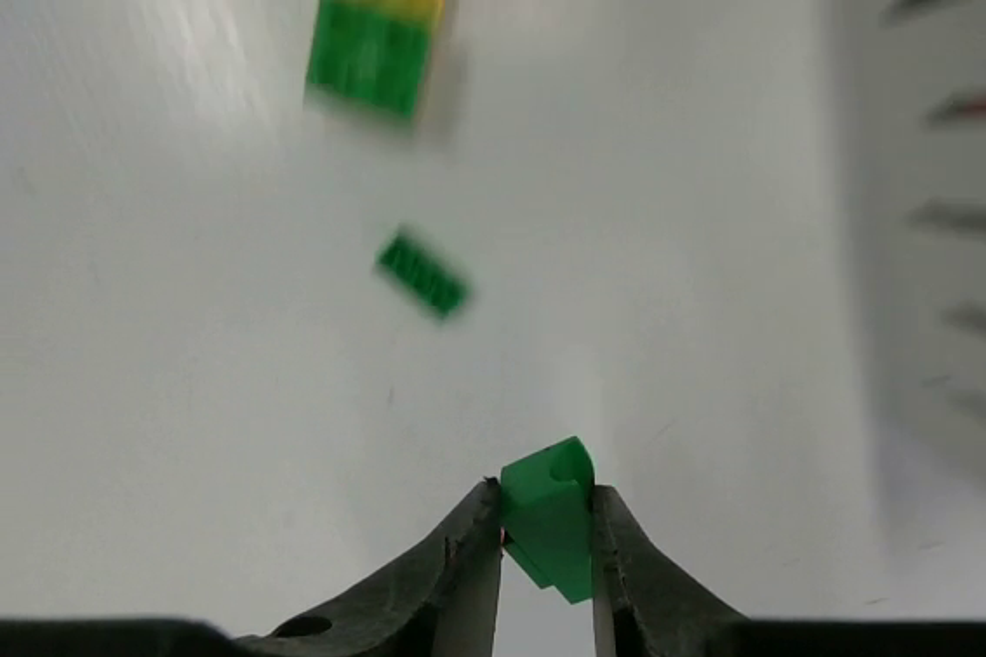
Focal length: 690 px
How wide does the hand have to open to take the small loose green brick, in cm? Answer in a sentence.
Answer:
I'd estimate 1.8 centimeters.
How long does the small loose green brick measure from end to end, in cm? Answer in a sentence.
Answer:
It measures roughly 3.4 centimeters.
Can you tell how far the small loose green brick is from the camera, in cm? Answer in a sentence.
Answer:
The depth is 24.7 centimeters.
